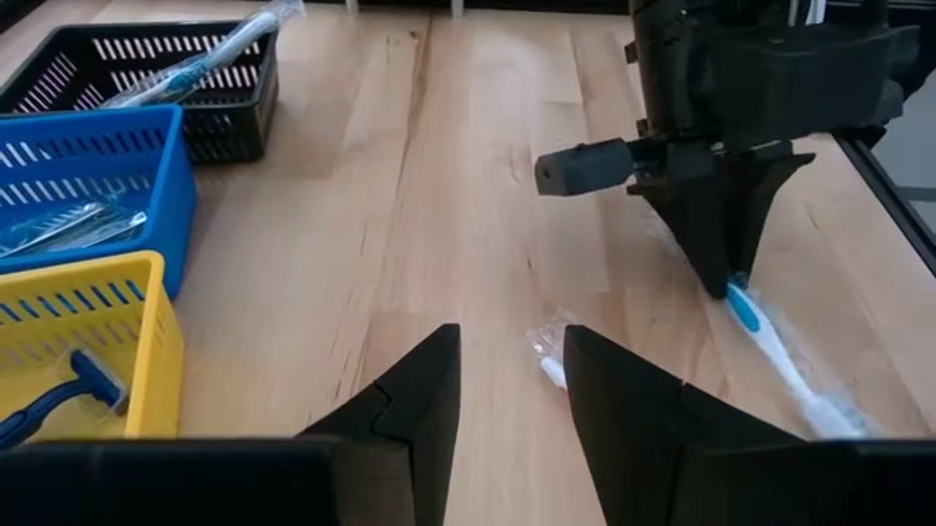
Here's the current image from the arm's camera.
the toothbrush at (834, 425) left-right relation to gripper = right
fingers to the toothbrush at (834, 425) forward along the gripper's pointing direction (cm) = 9
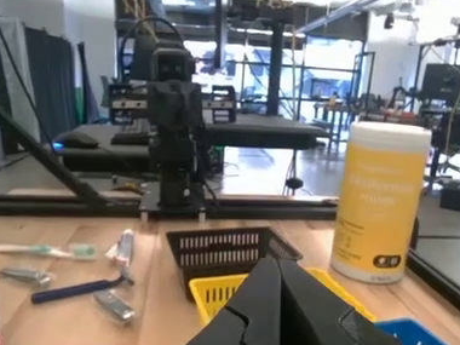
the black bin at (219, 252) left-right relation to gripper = left
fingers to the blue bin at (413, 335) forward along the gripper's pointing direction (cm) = 19
